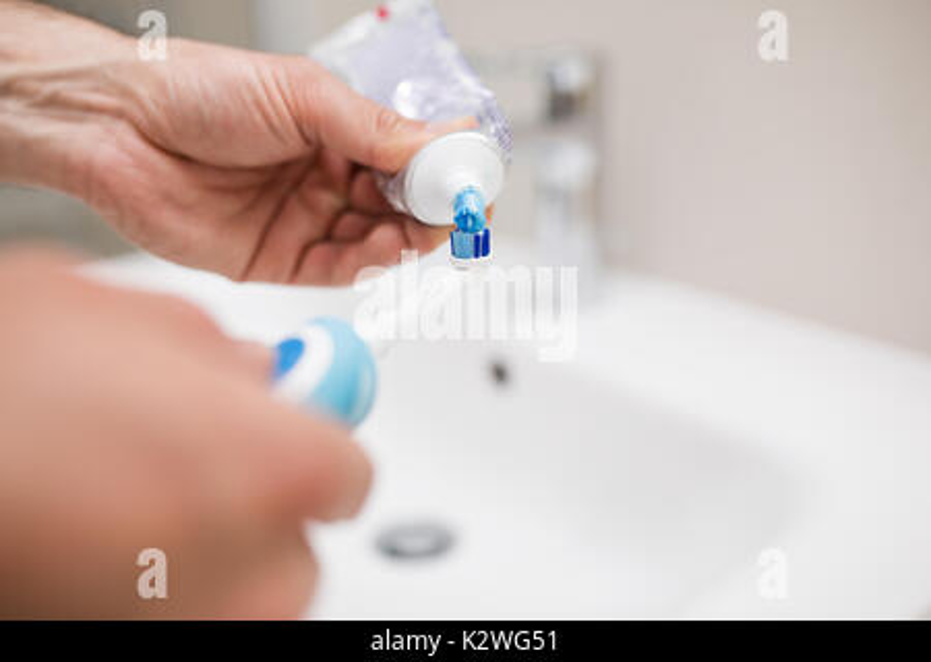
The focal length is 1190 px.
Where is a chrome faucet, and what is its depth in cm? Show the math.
Position in the image: (555, 152)
Opposite edges: (536, 52), (582, 301)
Span in pixels = sqrt((582 - 536)^2 + (301 - 52)^2) = 253 px
Physical span ≈ 15.4 cm
Distance = focal length * physical span / span in pixels = 1190 * 15.4 / 253 = 72.4 cm
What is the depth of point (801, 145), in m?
0.656
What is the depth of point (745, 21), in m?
0.654
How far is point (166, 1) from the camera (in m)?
0.737
